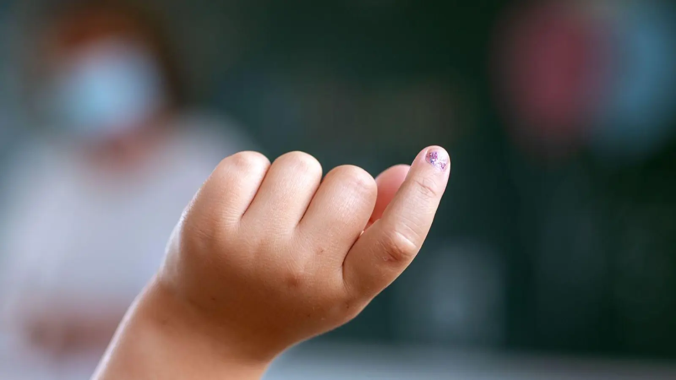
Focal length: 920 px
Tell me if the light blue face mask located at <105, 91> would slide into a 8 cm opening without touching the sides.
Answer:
No
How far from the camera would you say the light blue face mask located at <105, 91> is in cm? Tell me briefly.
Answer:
Close to 105.3 cm.
